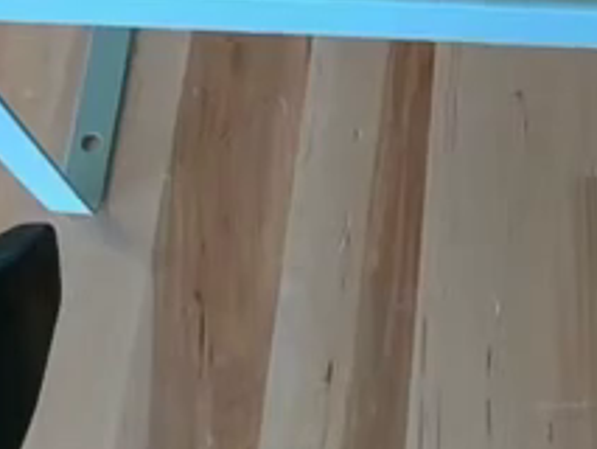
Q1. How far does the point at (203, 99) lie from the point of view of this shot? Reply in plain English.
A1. From the lens, the point at (203, 99) is about 325 mm away.

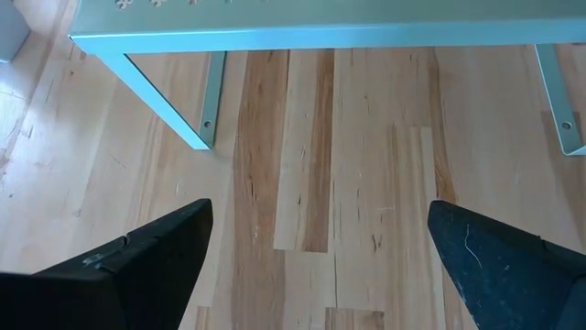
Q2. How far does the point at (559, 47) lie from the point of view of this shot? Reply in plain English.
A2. From the lens, the point at (559, 47) is about 286 mm away.

